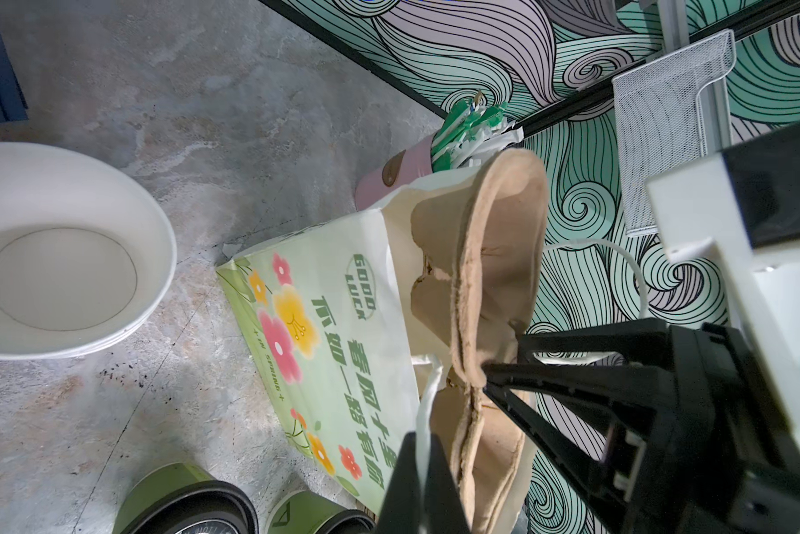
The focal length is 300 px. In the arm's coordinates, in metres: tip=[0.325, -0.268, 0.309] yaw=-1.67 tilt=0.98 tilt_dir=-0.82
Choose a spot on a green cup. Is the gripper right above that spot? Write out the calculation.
Green cup: at (305, 512)
Where the gripper would land: (205, 377)
Offset right in the image ~ 0.088 m
Offset up in the image ~ -0.125 m
Image right, in the arm's axes = (cos(yaw), sin(yaw)) = (cos(-1.67), sin(-1.67)) = (-0.099, -0.995)
Image up, in the arm's axes = (-sin(yaw), cos(yaw)) = (0.995, -0.099)
Move = offset right * image right + offset up * image up = 0.088 * (-0.099, -0.995) + (-0.125) * (0.995, -0.099) = (-0.133, -0.075) m
Goal = tip + move = (0.325, -0.268) + (-0.133, -0.075) = (0.192, -0.343) m
Length of the move = sqrt((-0.133)**2 + (-0.075)**2) = 0.153 m
Lined up (within 0.02 m)? 0.153 >= 0.02, so no
